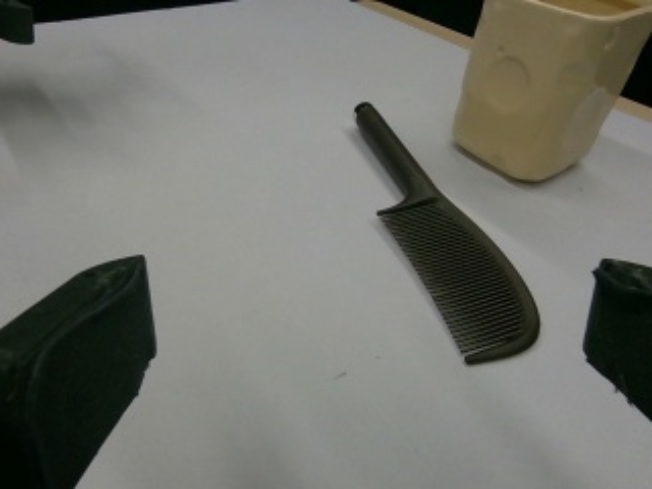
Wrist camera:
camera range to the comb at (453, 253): 23.8 cm.
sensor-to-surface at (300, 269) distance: 23.6 cm.
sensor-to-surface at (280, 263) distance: 23.8 cm.
